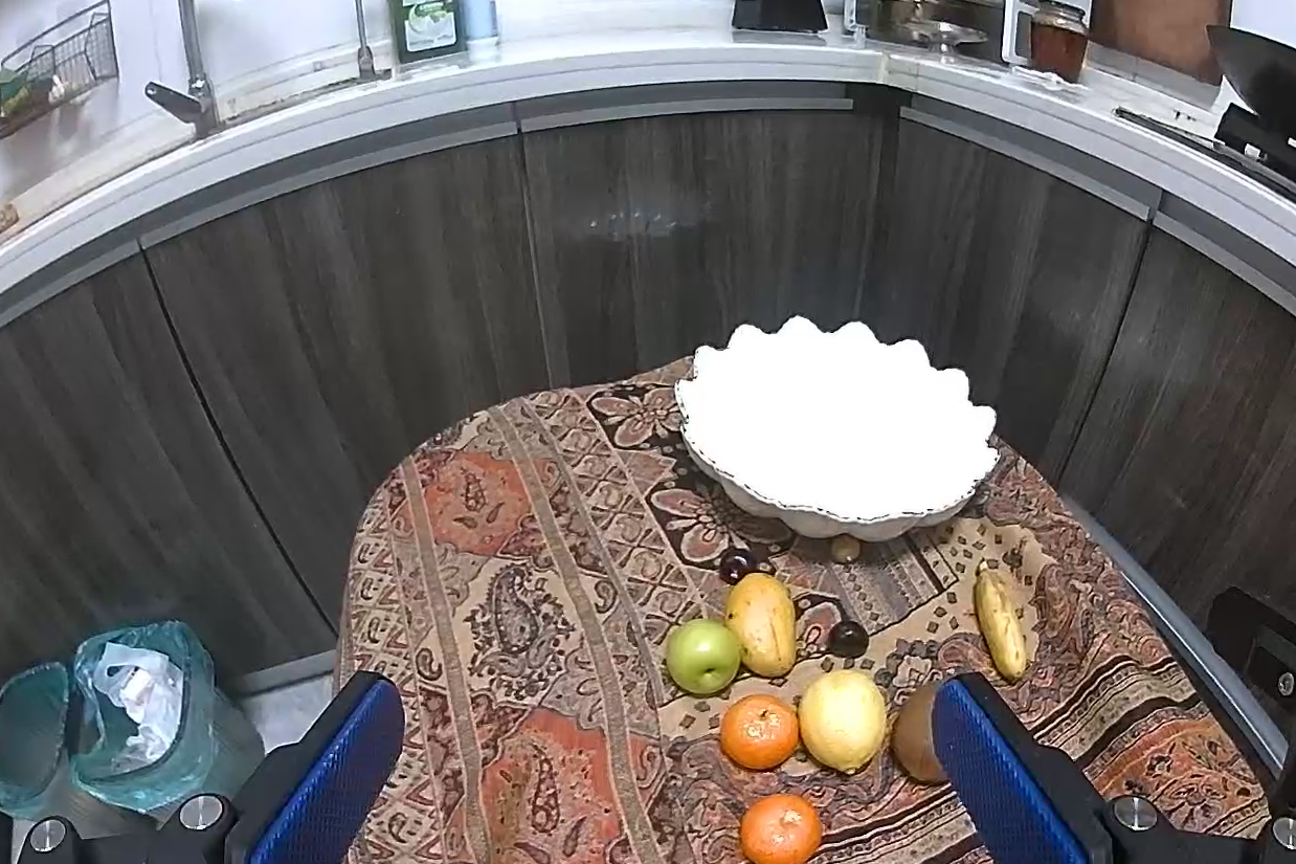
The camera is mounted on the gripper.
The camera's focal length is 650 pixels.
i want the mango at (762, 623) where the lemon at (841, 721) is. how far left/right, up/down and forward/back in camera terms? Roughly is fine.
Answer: Right 37 mm, down 45 mm, back 72 mm
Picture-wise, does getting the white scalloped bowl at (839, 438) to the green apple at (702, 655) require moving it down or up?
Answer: Down
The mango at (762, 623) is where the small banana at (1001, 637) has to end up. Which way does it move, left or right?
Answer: Left
